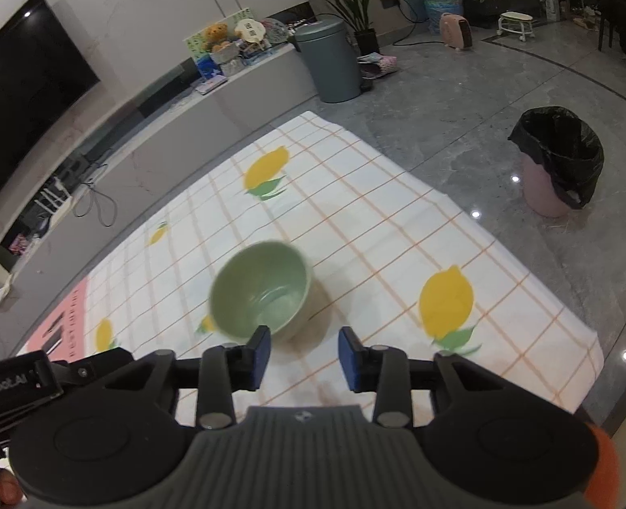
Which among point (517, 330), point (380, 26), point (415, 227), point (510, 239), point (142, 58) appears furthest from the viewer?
point (380, 26)

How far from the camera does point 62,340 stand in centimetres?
38.7

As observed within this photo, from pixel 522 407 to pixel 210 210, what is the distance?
42.9 centimetres

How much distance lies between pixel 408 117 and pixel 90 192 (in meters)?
1.44

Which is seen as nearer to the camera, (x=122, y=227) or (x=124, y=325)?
(x=124, y=325)

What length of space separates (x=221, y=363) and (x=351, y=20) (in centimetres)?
178.1

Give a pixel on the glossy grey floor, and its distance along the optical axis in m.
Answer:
(451, 109), 1.017 m

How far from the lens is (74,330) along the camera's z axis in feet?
1.27

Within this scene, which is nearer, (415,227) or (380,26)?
(415,227)

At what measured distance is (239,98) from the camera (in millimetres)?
1251

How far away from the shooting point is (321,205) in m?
0.35

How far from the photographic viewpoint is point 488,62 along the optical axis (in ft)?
3.85

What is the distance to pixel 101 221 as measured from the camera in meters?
1.24

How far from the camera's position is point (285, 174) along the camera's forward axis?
40.4 centimetres

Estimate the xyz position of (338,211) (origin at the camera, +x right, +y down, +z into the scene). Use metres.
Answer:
(0.028, -0.048, 0.332)

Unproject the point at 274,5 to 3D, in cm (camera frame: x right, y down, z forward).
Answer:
(-19.4, -133.2, 120.5)

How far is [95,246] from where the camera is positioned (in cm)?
128.8

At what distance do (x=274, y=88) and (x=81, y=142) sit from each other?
105.4 centimetres
